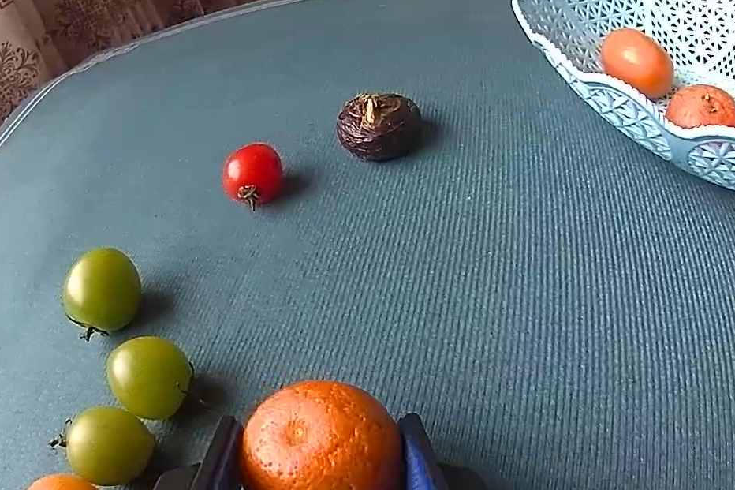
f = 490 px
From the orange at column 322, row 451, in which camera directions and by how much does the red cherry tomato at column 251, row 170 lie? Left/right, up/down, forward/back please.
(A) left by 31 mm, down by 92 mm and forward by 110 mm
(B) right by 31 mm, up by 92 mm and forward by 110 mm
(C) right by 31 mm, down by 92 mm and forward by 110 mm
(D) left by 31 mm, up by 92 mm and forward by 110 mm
D

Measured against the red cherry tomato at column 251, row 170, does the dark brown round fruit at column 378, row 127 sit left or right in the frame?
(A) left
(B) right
B

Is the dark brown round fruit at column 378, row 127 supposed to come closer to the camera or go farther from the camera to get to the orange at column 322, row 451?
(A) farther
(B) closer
B

